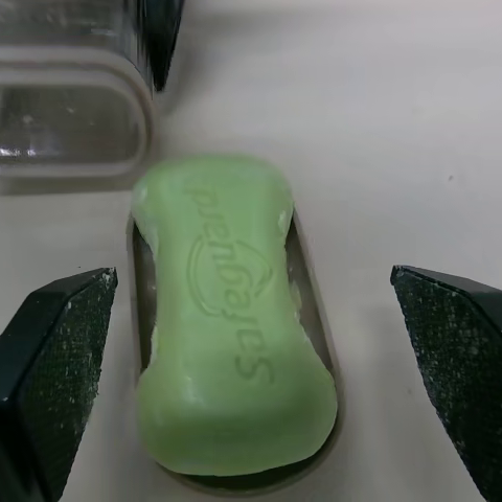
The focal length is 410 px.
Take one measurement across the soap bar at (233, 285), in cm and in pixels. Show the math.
Real span ≈ 8.6 cm
Edges: (230, 155), (239, 475)
Apparent span = √((239 - 230)² + (475 - 155)²) = 320 px
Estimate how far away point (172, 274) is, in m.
0.103
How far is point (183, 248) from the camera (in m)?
0.105
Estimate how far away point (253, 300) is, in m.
0.097
